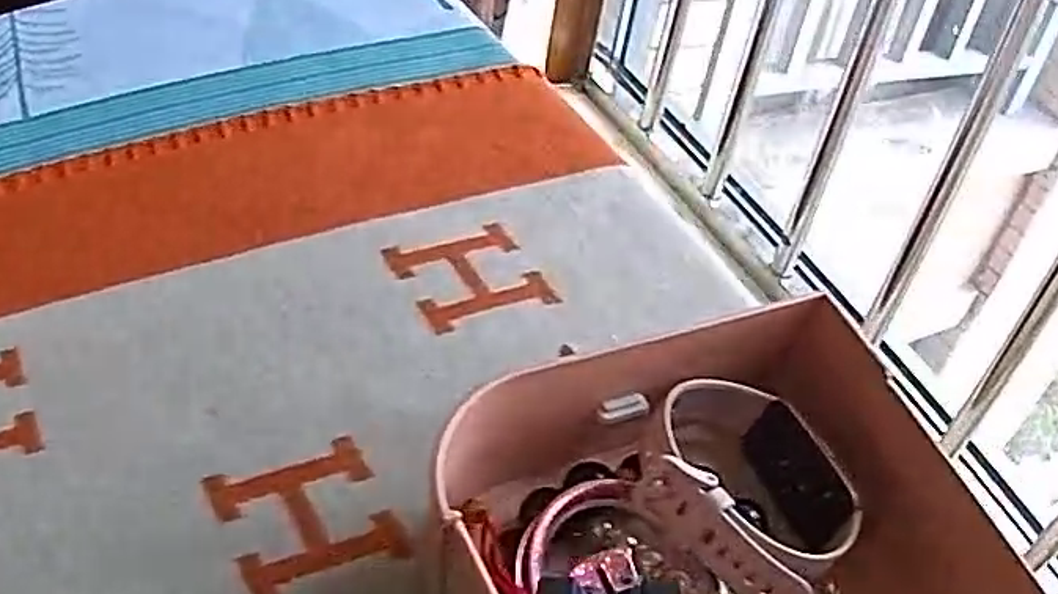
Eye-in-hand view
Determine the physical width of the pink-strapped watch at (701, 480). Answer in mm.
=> 66 mm
